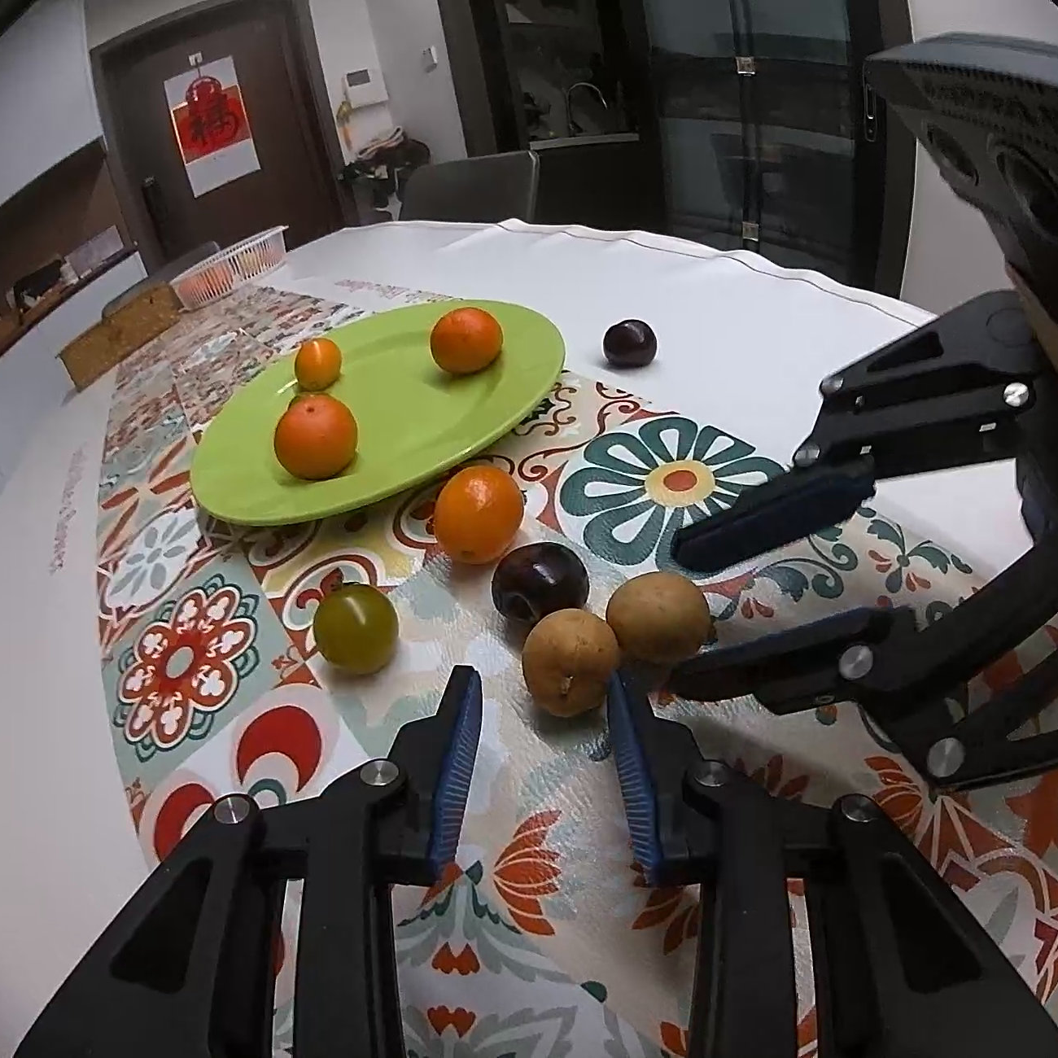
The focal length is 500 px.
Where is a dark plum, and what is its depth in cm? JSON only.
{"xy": [539, 583], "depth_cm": 14.2}
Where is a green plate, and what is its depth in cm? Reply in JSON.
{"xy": [404, 481], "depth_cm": 18.2}
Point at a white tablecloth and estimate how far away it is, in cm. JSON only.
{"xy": [713, 269], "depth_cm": 37.7}
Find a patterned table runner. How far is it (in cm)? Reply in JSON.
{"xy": [207, 652], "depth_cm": 16.6}
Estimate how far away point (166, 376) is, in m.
0.44
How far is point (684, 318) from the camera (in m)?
0.30
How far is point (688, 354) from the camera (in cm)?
26.6
